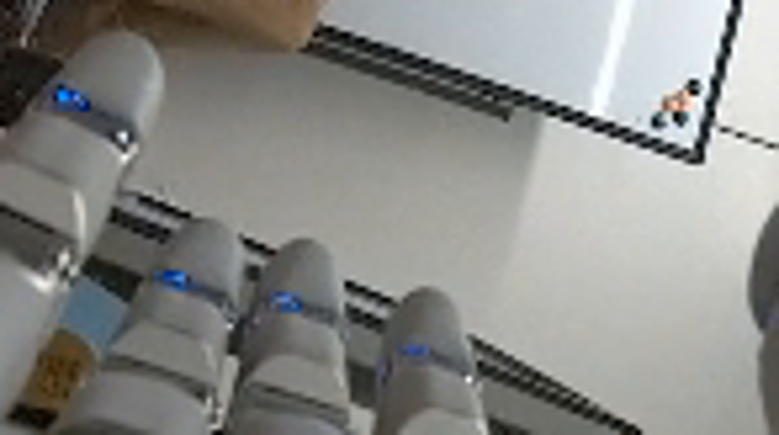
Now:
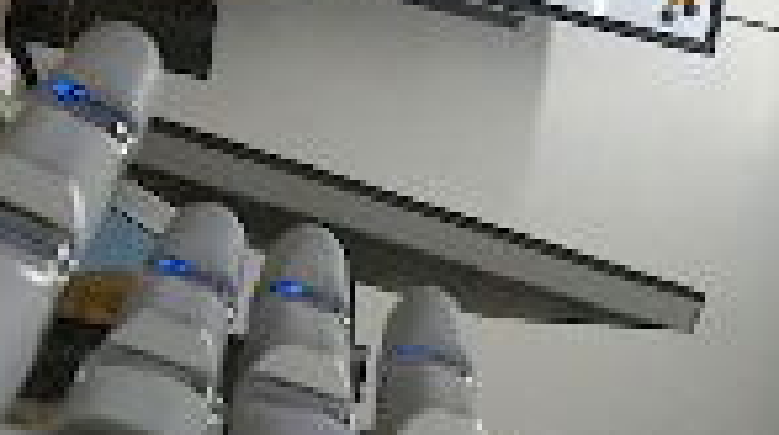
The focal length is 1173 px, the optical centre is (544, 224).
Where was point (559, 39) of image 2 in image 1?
[547, 135]
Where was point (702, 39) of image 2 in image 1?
[690, 148]
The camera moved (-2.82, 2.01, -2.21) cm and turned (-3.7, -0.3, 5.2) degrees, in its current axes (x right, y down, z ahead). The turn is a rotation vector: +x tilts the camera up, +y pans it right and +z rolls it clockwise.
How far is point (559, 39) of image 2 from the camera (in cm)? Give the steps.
In image 1: (547, 135)
Lens distortion: small, but non-square pixels can throw off triangulation
Depth ≈ 223.0 cm
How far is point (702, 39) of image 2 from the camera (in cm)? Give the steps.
In image 1: (690, 148)
Lens distortion: small, but non-square pixels can throw off triangulation
Depth ≈ 209.7 cm
